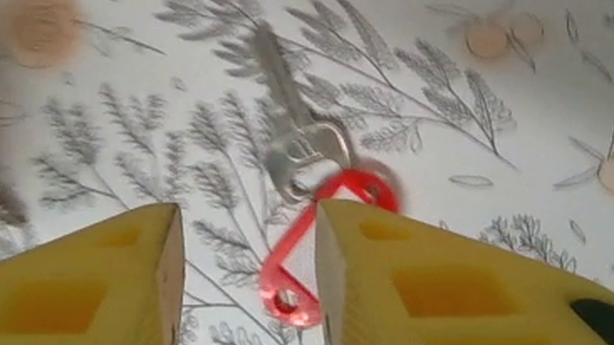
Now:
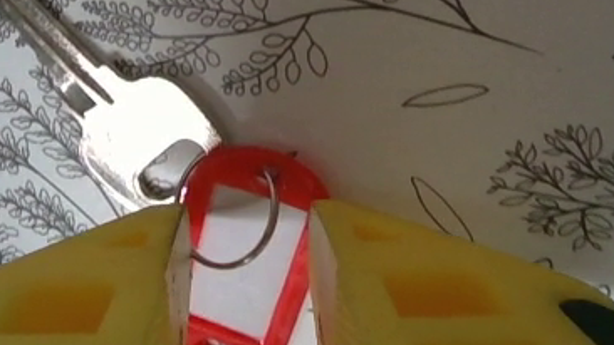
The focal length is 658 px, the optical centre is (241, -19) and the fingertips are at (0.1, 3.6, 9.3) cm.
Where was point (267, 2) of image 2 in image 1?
[401, 105]
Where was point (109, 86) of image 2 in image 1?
[302, 120]
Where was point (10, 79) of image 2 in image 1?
[240, 99]
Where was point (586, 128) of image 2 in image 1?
[533, 218]
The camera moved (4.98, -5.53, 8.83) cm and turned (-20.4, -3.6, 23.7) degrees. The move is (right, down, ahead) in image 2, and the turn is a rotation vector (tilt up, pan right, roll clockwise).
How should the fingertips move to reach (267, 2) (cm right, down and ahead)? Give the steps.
Same point in image 1: (401, 105)
Lens distortion: small
Corrected for the turn = (401, 105) rotated by (20.4, 3.6, -23.7) degrees = (436, -212)
Disparity in y = -212 − 2 = -214 px
Pixels from centre = -212 − (-19) = -193 px
Depth = (focal length × move down − pixels from centre × move ahead) / disparity = (658 × (-5.53) − (-193) × 8.83) / (-214) = (-3638.74 − (-1704.19)) / (-214) = -1934.55 / (-214) = 9.0 cm
Right of the camera = (x − centre x) × depth / focal length = (267 − 241) × 9.0 / 658 = 0.4 cm
Down from the camera = (y − centre y) × depth / focal length = (2 − (-19)) × 9.0 / 658 = 0.3 cm
Offset = (right, down, depth) − fingertips = (0.4, 0.3, 9.0) − (0.1, 3.6, 9.3) = (0.3, -3.3, -0.3) cm
If I closed now, would that point be between the fingertips? no
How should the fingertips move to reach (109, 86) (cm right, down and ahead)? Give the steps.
Same point in image 1: (302, 120)
Lens distortion: small
Corrected for the turn = (302, 120) rotated by (20.4, 3.6, -23.7) degrees = (346, -155)
Disparity in y = -155 − 86 = -241 px
Pixels from centre = -155 − (-19) = -136 px
Depth = (focal length × move down − pixels from centre × move ahead) / disparity = (658 × (-5.53) − (-136) × 8.83) / (-241) = (-3638.74 − (-1200.88)) / (-241) = -2437.86 / (-241) = 10.1 cm
Right of the camera = (x − centre x) × depth / focal length = (109 − 241) × 10.1 / 658 = -2.0 cm
Down from the camera = (y − centre y) × depth / focal length = (86 − (-19)) × 10.1 / 658 = 1.6 cm
Offset = (right, down, depth) − fingertips = (-2.0, 1.6, 10.1) − (0.1, 3.6, 9.3) = (-2.1, -2.0, 0.8) cm
If I closed now, would that point be between the fingertips? no
